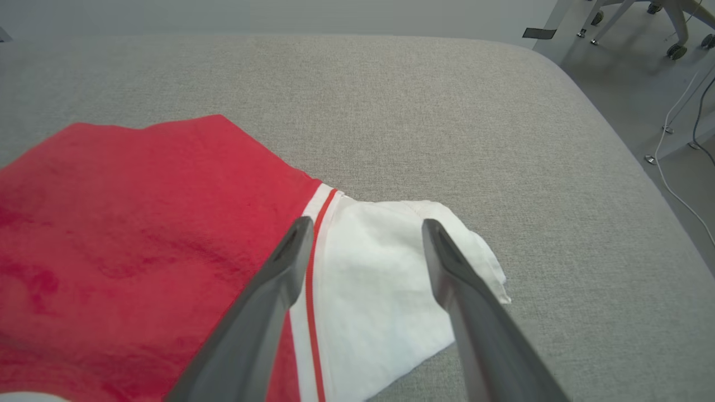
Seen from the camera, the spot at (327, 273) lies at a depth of 153mm.
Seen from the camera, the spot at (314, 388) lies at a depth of 136mm.
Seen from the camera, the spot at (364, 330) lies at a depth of 150mm.
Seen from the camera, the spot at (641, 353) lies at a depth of 162mm.
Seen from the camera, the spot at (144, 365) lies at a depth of 131mm.
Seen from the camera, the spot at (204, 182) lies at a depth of 172mm.
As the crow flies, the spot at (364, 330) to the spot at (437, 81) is 260mm.
